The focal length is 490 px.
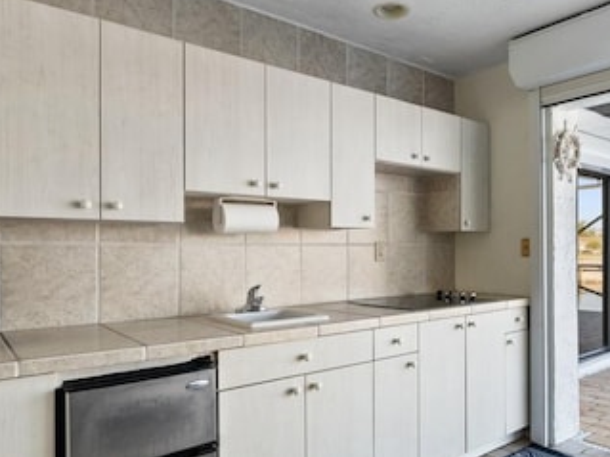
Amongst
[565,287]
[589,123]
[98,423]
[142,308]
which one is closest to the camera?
[98,423]

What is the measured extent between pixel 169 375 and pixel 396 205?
212 cm

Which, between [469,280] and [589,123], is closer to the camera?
[469,280]

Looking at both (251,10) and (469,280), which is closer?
(251,10)

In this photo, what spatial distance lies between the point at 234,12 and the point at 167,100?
857 mm

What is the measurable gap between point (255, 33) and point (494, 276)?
2258 mm

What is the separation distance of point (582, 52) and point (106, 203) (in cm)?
260

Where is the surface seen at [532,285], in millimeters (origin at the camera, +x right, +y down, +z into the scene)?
(1528, 386, 3133)

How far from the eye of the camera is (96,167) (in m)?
2.06

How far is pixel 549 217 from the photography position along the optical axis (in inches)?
121

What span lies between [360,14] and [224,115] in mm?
1107

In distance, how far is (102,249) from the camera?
2.36 metres

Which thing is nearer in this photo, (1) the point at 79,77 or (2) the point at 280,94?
(1) the point at 79,77

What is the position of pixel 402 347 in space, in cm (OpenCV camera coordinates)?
(52, 62, 252)

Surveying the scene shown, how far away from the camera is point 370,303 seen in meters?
3.05

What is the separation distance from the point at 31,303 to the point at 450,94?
310cm

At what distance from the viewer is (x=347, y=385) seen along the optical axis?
231 cm

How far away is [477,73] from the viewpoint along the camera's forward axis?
3637 mm

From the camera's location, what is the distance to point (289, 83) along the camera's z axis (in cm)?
257

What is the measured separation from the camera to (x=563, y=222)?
314 centimetres

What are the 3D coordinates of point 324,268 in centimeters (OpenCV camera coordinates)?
(14, 26, 309)

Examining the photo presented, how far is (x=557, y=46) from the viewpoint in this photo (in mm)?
2828

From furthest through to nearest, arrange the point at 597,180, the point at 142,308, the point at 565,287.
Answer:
the point at 597,180
the point at 565,287
the point at 142,308
